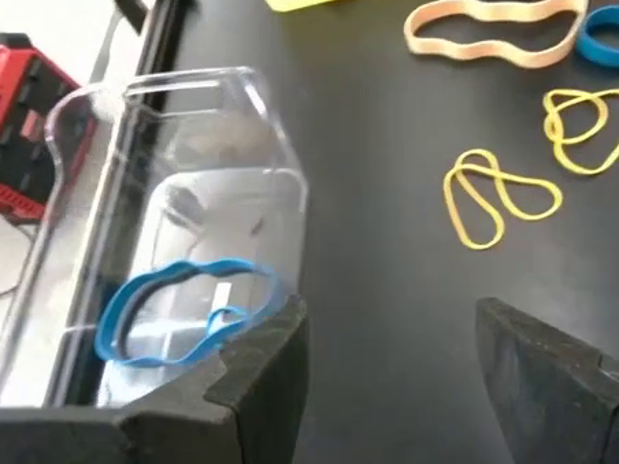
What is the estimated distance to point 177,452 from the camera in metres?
0.046

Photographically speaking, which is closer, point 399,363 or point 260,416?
point 260,416

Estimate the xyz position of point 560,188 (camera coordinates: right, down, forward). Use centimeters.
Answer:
(18.0, -3.1, 30.0)

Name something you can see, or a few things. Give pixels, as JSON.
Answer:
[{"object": "clear basket", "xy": [185, 248]}, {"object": "blue rubber band", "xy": [180, 310]}]

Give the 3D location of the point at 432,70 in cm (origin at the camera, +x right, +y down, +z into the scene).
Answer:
(10.6, -13.9, 37.4)

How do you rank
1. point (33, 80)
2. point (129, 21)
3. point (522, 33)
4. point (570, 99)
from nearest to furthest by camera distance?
point (570, 99) < point (522, 33) < point (129, 21) < point (33, 80)

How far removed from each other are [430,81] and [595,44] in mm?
127

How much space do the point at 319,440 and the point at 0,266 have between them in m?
1.752

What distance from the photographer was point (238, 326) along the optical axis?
332 mm

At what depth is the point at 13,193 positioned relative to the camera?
4.801 ft

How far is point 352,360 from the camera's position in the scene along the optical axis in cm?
30.2

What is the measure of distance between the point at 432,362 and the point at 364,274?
0.078 m

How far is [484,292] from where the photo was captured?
291 mm

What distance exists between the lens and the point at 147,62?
47.0 cm

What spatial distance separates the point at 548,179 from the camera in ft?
1.001

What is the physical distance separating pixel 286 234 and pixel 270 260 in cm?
2.4

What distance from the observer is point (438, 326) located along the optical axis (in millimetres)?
292

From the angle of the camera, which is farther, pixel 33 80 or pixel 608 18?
pixel 33 80
